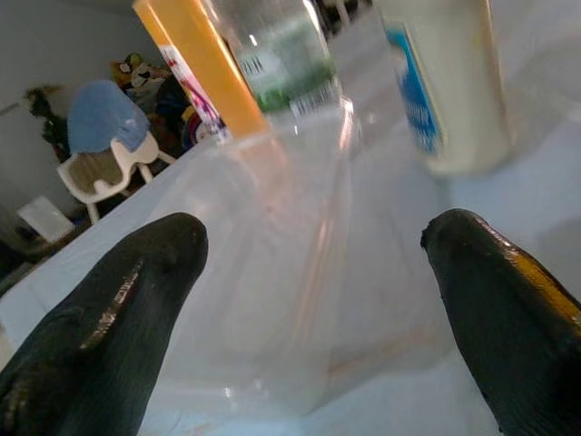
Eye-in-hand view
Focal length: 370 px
(1) the depth at the surface at [452, 319]?
a: 8.8cm
b: 15.1cm
Solution: a
(2) When you look at this photo, can you tell me which of the two, the surface at [339, 327] or the surface at [392, 202], is positioned farther away from the camera that took it?
a: the surface at [339, 327]
b: the surface at [392, 202]
Solution: b
(3) Which lies at a shorter distance from the camera: the surface at [195, 275] or the surface at [522, 281]?
a: the surface at [195, 275]
b: the surface at [522, 281]
Solution: b
